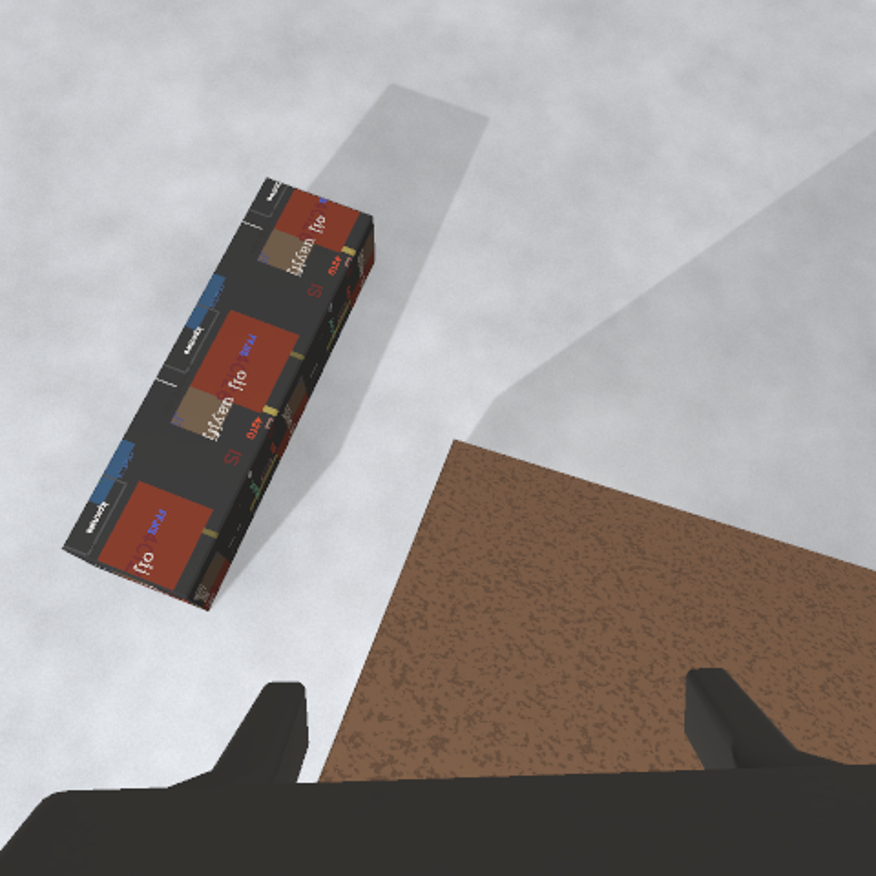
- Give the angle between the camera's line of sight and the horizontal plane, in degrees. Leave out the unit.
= 71
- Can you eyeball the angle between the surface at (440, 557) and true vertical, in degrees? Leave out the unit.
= 46
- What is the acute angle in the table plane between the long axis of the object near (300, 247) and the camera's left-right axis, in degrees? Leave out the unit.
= 69
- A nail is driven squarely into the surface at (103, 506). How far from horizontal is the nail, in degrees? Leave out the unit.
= 90
